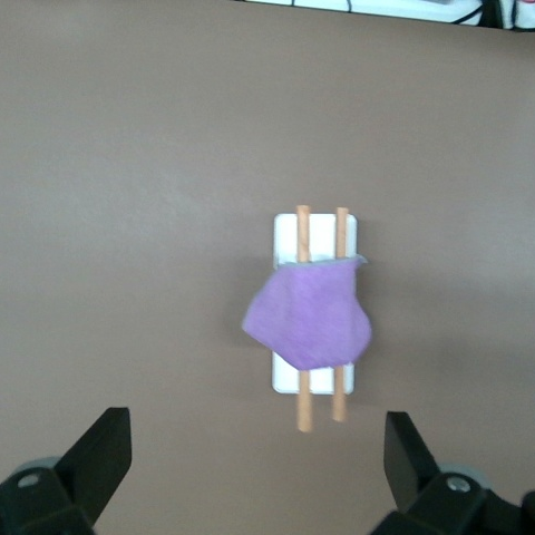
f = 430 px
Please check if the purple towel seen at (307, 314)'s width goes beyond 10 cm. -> yes
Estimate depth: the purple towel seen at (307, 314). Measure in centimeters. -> 44.6 cm
